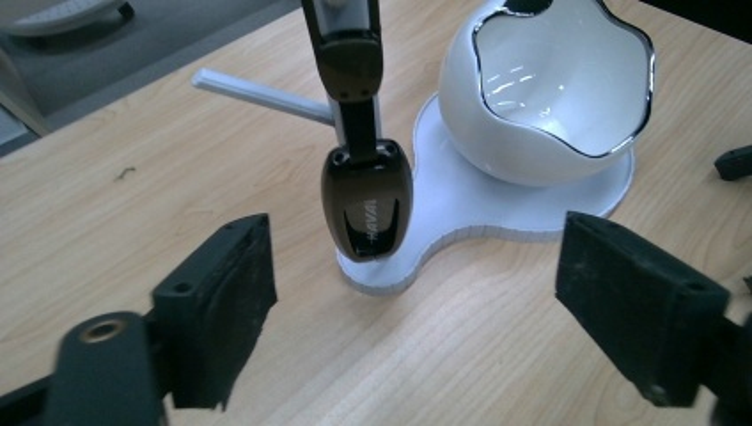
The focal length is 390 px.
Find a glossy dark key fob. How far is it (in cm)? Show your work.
Location: (366, 190)
Edges: (325, 209), (411, 194)
Size in pixels = sqrt((411 - 325)^2 + (209 - 194)^2) = 87 px
Physical size ≈ 3.9 cm
Distance = focal length * physical size / size in pixels = 390 * 3.9 / 87 = 17.5 cm
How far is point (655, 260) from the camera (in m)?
0.072
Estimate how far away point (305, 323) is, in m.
0.250
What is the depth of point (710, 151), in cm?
30.1
